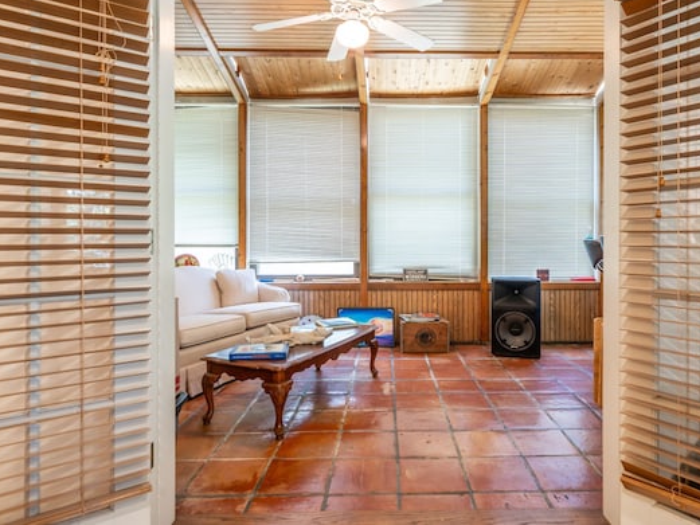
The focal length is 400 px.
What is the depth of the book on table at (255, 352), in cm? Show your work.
Opposite edges: (229, 352), (289, 351)
Actual size ≈ 38.5 cm
Size in the image = √((289 − 229)² + (352 − 351)²) = 60 px
Depth = focal length × actual size / size in the image = 400 × 38.5 / 60 = 256.7 cm
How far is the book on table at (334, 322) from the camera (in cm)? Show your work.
Opposite edges: (318, 324), (356, 321)
Actual size ≈ 33.6 cm
Size in the image = √((356 − 318)² + (324 − 321)²) = 38 px
Depth = focal length × actual size / size in the image = 400 × 33.6 / 38 = 353.7 cm
